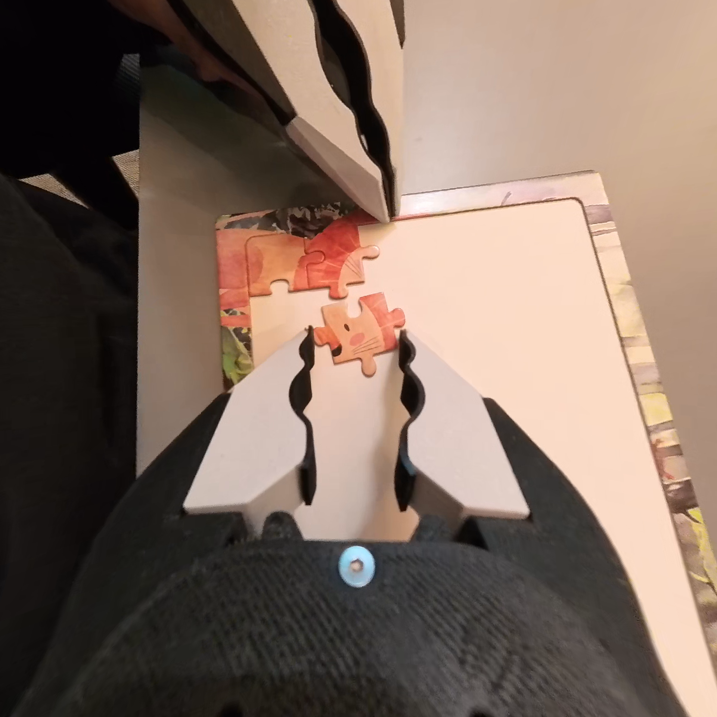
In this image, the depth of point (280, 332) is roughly 160 millimetres.
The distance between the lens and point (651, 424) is 148 millimetres.
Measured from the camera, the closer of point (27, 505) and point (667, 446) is point (27, 505).
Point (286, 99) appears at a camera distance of 116 millimetres.
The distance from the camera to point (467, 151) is 176 millimetres.
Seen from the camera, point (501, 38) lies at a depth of 190 millimetres.
